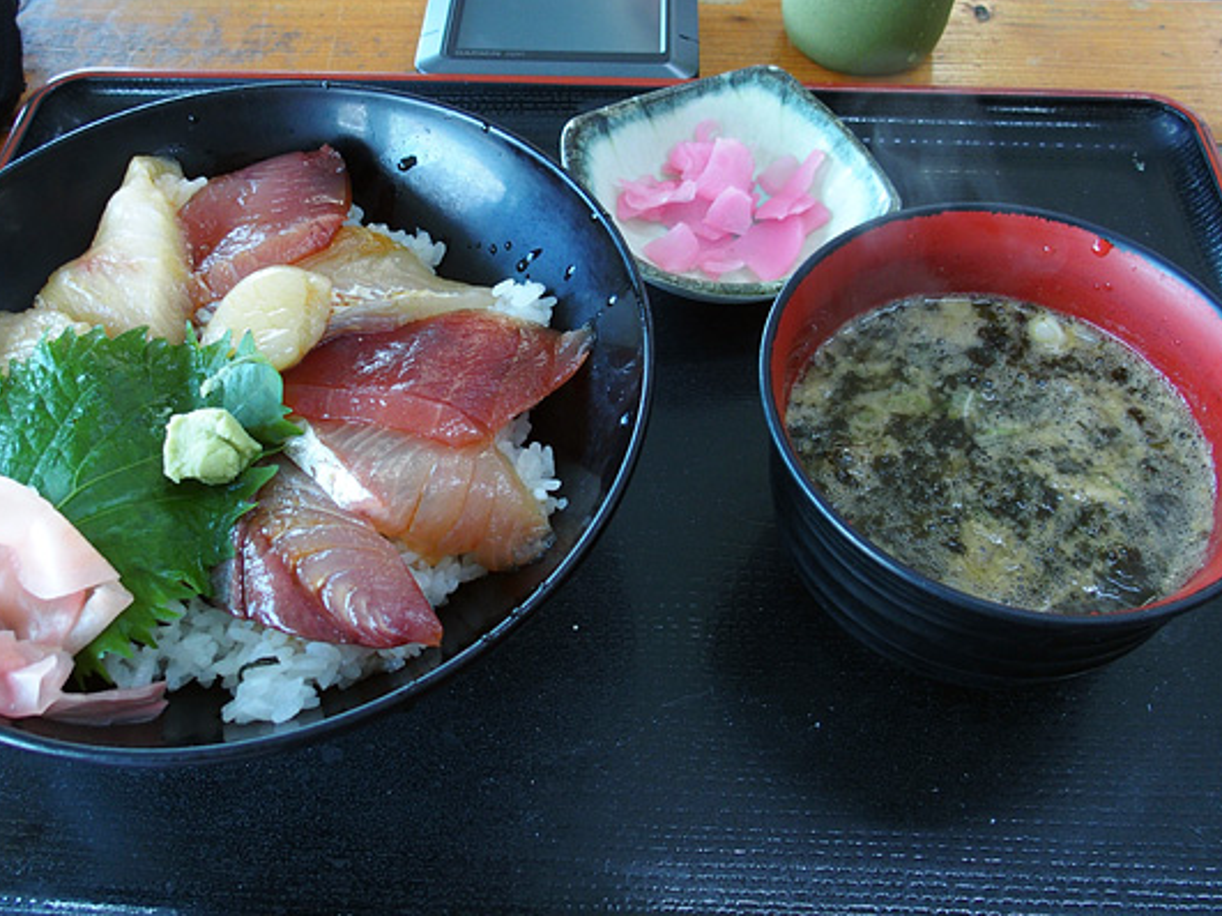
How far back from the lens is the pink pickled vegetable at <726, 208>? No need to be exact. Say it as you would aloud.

four hundred fourteen millimetres

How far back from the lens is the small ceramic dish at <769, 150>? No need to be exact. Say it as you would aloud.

four hundred forty-five millimetres

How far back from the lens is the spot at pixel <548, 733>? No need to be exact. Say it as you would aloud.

three hundred twenty-nine millimetres

